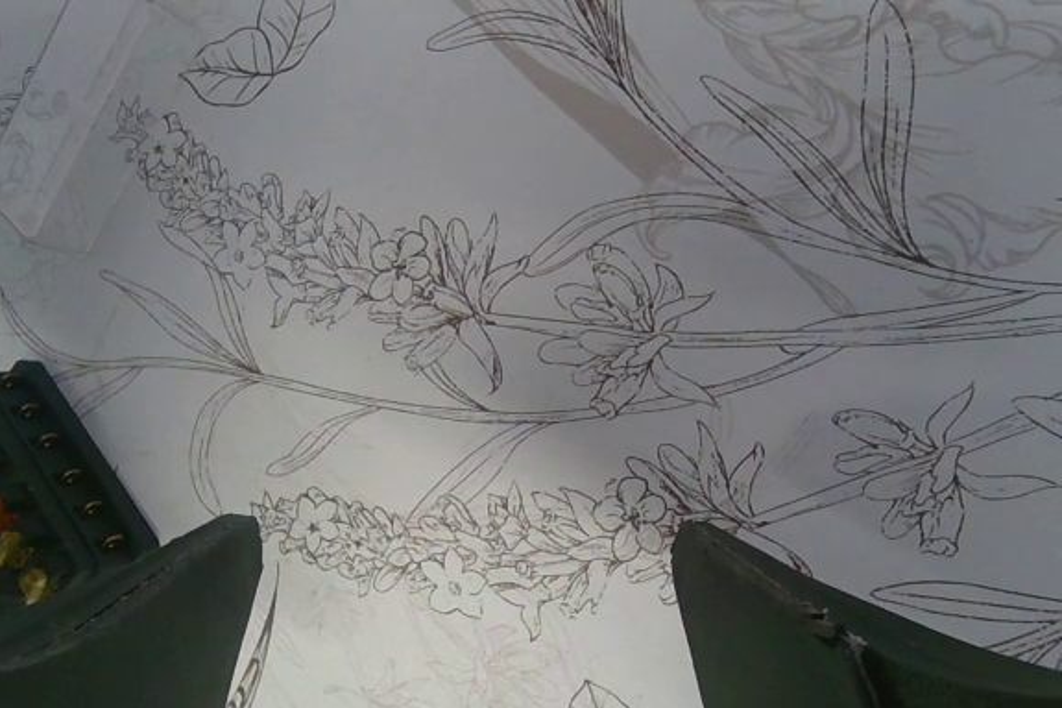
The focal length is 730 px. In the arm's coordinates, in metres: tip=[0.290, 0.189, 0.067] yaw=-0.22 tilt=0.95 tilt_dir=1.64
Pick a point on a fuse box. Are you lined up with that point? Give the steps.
Fuse box: at (0, 481)
Spot straight below the gripper: (536, 515)
Gap right in the image ≈ -0.182 m
Gap up in the image ≈ 0.007 m
Image right, in the arm's axes = (cos(yaw), sin(yaw)) = (cos(-0.22), sin(-0.22)) = (0.976, -0.218)
Image up, in the arm's axes = (-sin(yaw), cos(yaw)) = (0.218, 0.976)
Move = gap right * image right + gap up * image up = -0.182 * (0.976, -0.218) + 0.007 * (0.218, 0.976) = (-0.176, 0.047) m
Target = tip + move = (0.290, 0.189) + (-0.176, 0.047) = (0.114, 0.236) m
Distance to move = sqrt((-0.176)^2 + 0.047^2) = 0.182 m
Lined up (within 0.02 m)? 0.182 >= 0.02, so no
